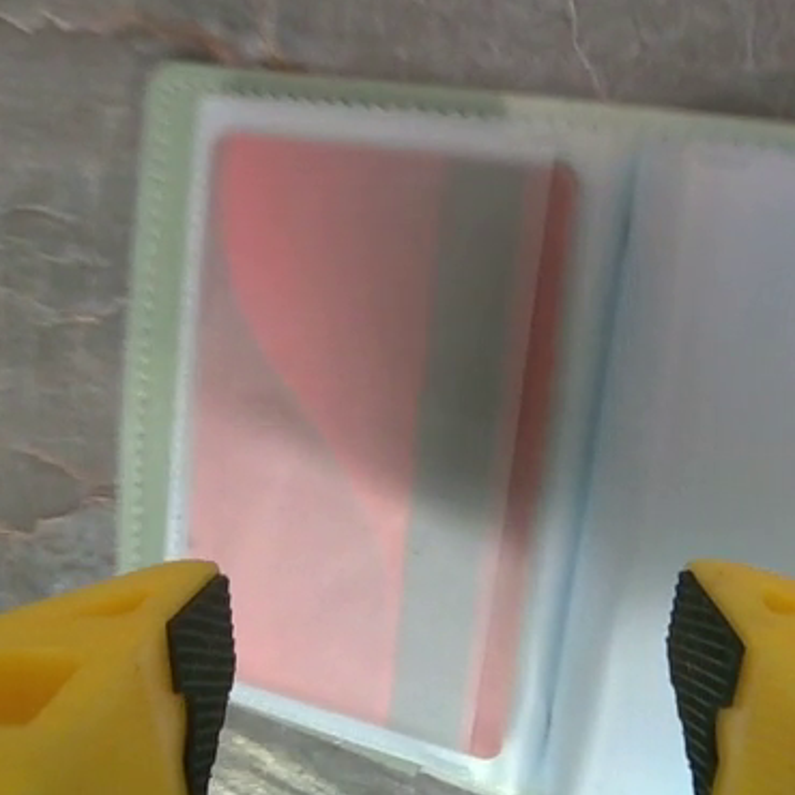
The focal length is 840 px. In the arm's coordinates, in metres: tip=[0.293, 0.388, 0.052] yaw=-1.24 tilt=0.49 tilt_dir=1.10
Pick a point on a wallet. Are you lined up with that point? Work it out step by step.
Wallet: at (484, 362)
Where the gripper would land: (512, 517)
Offset right in the image ≈ -0.004 m
Offset up in the image ≈ 0.022 m
Image right, in the arm's axes = (cos(yaw), sin(yaw)) = (cos(-1.24), sin(-1.24)) = (0.325, -0.946)
Image up, in the arm's axes = (-sin(yaw), cos(yaw)) = (0.946, 0.325)
Move = offset right × image right + offset up × image up = -0.004 × (0.325, -0.946) + 0.022 × (0.946, 0.325) = (0.020, 0.011) m
Target = tip + move = (0.293, 0.388) + (0.020, 0.011) = (0.313, 0.399) m
Length of the move = √(0.020² + 0.011²) = 0.023 m
Lined up (within 0.02 m)? 0.023 ≥ 0.02, so no
